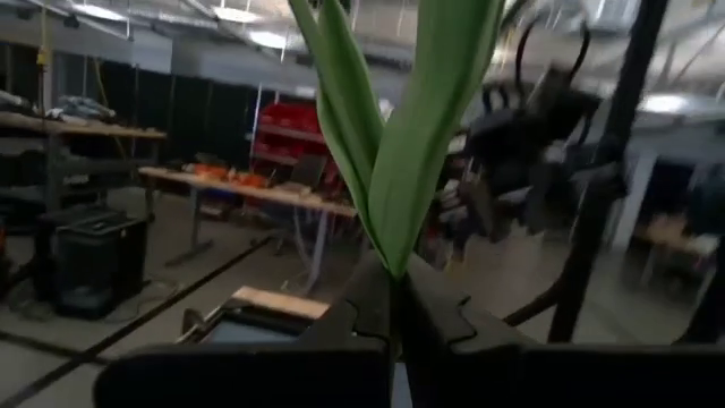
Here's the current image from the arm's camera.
depth reading for the surface at (58,328): 2.07 metres
the surface at (386,51) depth (from camera): 4.08 metres
the surface at (448,235) camera depth: 0.41 metres
the surface at (344,240) depth (from camera): 4.14 metres
range to the surface at (195,36): 4.51 metres
